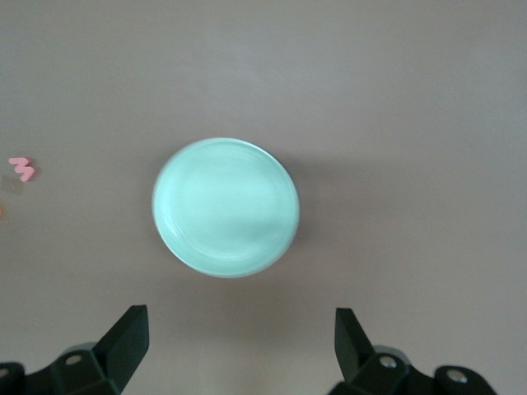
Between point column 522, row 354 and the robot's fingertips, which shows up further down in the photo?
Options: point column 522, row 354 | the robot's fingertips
point column 522, row 354
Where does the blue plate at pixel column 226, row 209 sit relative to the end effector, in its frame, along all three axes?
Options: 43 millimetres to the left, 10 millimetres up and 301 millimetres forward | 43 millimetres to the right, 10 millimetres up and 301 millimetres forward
43 millimetres to the left, 10 millimetres up and 301 millimetres forward
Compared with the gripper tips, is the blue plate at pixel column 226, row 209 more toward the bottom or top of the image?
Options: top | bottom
top
